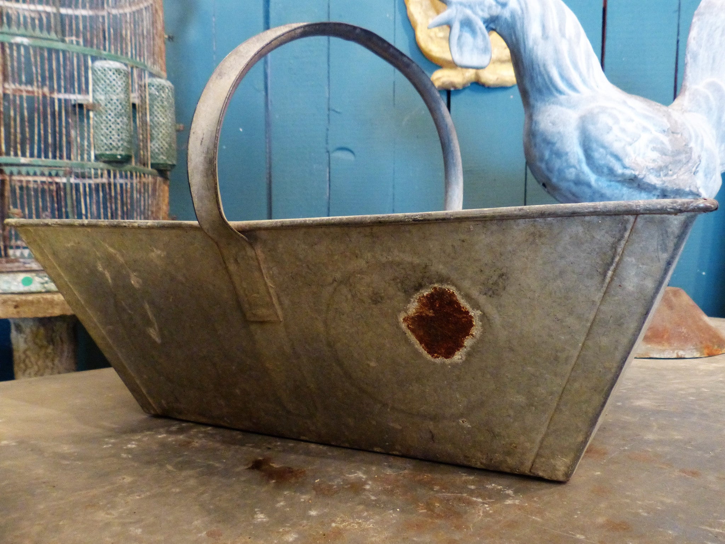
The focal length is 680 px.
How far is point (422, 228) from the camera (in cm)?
42.8
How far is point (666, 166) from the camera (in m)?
0.74
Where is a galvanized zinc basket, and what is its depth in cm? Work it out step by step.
Position in the image: (375, 307)
Opposite edges: (51, 276), (639, 327)
Span in pixels = √((639 - 51)² + (327 - 276)²) = 590 px
True span ≈ 40.4 cm
Distance = focal length · true span / span in pixels = 680 · 40.4 / 590 = 46.6 cm
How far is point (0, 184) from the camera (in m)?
0.83
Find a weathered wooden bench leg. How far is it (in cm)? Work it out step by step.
Position in the image: (43, 345)
Opposite edges: (12, 354), (74, 336)
Span in pixels = √((74 - 12)² + (354 - 336)²) = 65 px
True span ≈ 9.1 cm
Distance = focal length · true span / span in pixels = 680 · 9.1 / 65 = 95.2 cm
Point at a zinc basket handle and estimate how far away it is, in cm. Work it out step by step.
Position in the image: (212, 131)
Opposite edges: (201, 227), (392, 46)
Span in pixels = √((392 - 201)² + (227 - 46)²) = 263 px
True span ≈ 18.1 cm
Distance = focal length · true span / span in pixels = 680 · 18.1 / 263 = 46.8 cm
